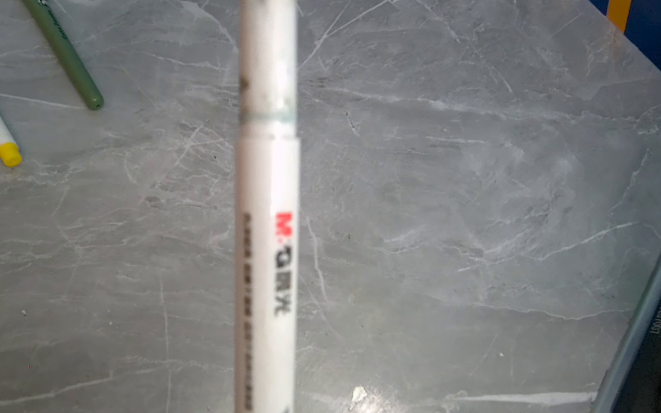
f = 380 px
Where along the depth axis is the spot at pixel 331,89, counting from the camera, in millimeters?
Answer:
284 millimeters
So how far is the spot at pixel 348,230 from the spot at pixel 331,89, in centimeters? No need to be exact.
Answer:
10 centimeters
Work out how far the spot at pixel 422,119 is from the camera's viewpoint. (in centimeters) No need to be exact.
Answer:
31 centimeters
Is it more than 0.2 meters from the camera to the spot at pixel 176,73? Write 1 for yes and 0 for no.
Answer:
1
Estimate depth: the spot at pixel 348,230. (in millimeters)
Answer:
246 millimeters
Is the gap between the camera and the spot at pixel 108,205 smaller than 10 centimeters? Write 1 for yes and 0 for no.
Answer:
0
